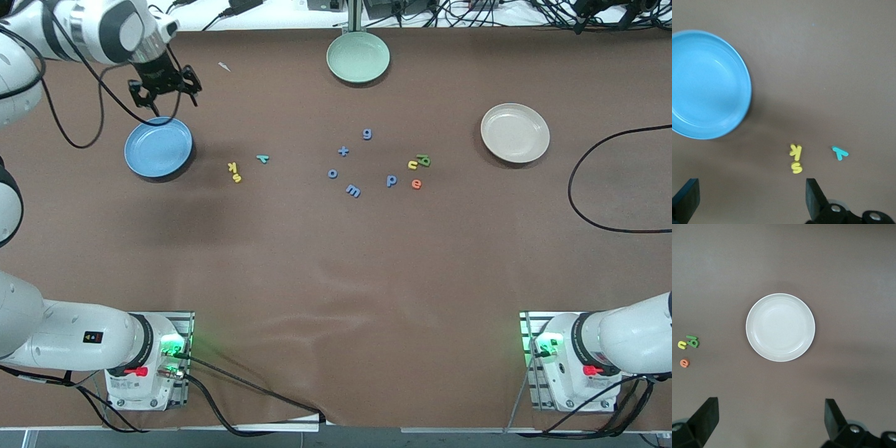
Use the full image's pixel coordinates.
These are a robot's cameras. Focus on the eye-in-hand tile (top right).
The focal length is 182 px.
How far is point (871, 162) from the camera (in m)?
0.38
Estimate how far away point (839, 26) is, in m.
0.32
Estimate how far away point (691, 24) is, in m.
0.33
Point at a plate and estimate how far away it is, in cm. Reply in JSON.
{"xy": [698, 84], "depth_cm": 35.1}
